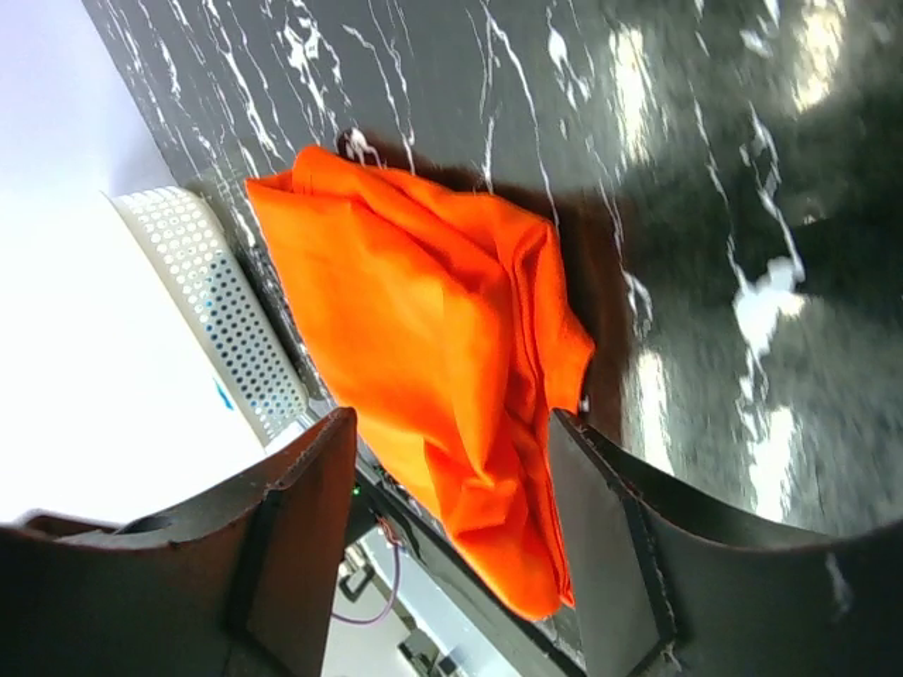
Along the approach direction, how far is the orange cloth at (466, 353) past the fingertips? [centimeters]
~3.6 cm.

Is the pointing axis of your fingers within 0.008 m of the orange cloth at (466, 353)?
Nope.

